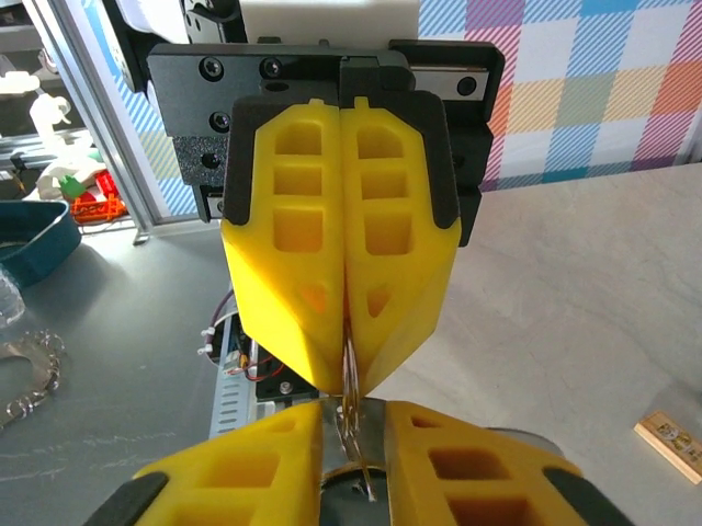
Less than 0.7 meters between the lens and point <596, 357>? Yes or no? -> Yes.
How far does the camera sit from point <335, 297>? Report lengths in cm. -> Approx. 8.3 centimeters.
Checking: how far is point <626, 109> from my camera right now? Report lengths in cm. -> Approx. 74.6 centimeters.
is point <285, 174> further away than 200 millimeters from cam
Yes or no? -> No.
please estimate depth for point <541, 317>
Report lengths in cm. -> Approx. 53.1 centimeters.
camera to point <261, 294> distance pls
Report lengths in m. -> Approx. 0.086 meters.
